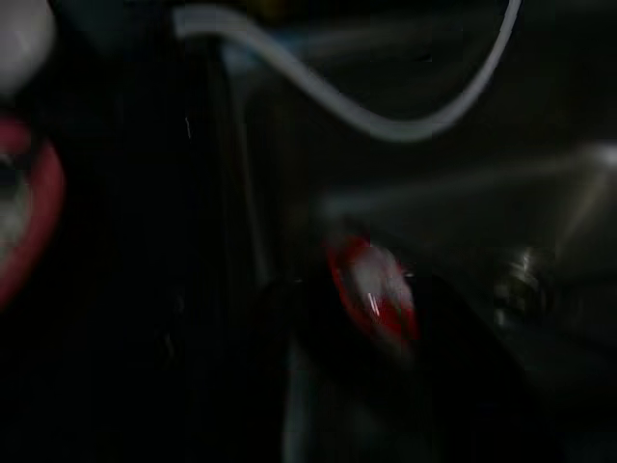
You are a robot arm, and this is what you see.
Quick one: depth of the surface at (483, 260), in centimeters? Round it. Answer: 44
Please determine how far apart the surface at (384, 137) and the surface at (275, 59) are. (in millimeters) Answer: 130
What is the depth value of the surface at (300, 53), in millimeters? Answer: 365
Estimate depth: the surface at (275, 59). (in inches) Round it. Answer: 14
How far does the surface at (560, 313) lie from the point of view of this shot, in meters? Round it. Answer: 0.41
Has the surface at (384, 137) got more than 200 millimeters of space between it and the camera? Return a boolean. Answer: True
